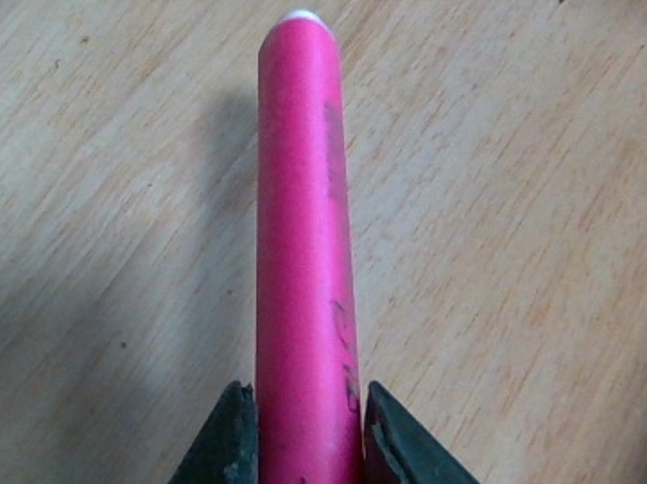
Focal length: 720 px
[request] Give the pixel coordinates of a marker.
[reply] (300, 284)
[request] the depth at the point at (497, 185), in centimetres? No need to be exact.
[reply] 18 cm.
